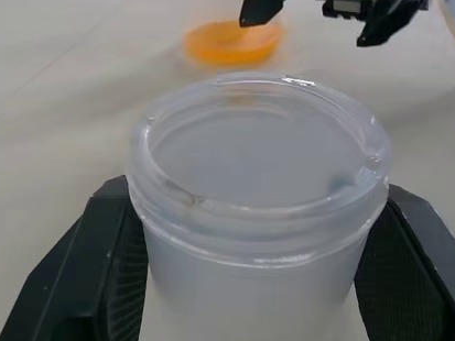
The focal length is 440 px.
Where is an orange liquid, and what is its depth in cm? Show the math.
Location: (201, 42)
Endpoints: (184, 42), (278, 42)
Size in the image = 278 - 184 = 94 px
True size ~ 8.7 cm
Depth = focal length * true size / size in the image = 440 * 8.7 / 94 = 40.7 cm
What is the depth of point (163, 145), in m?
0.083
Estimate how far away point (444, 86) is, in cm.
35.0
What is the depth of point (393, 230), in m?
0.072
